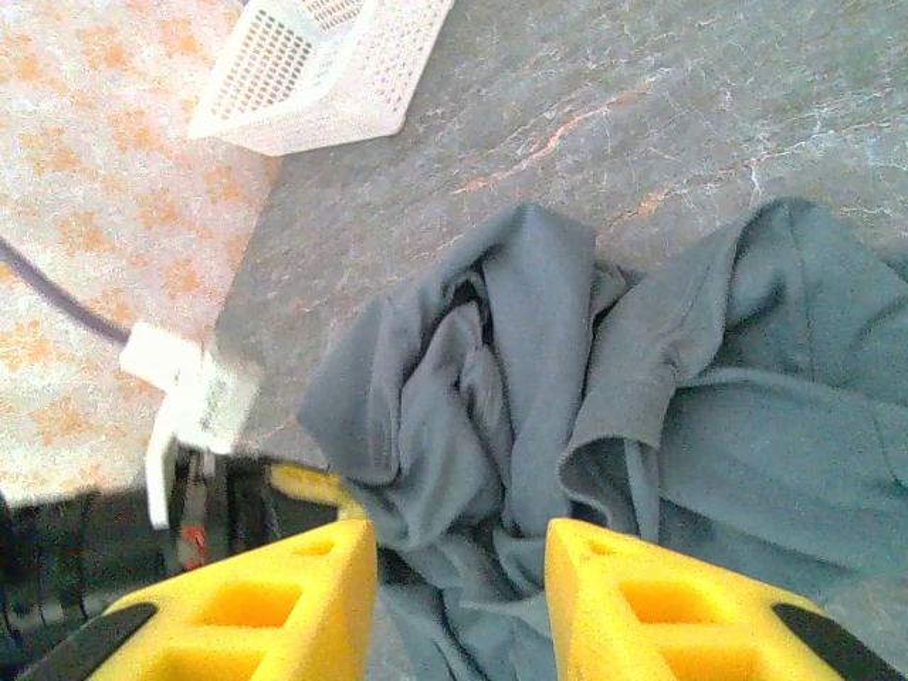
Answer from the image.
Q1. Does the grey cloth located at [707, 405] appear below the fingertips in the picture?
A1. No.

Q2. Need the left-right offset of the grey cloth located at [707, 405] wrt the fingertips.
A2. 11.0 centimeters right.

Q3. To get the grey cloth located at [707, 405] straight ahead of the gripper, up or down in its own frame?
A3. Down.

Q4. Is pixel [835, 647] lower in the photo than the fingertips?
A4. Yes.

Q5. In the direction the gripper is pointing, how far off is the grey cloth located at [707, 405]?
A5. 14.0 centimeters.

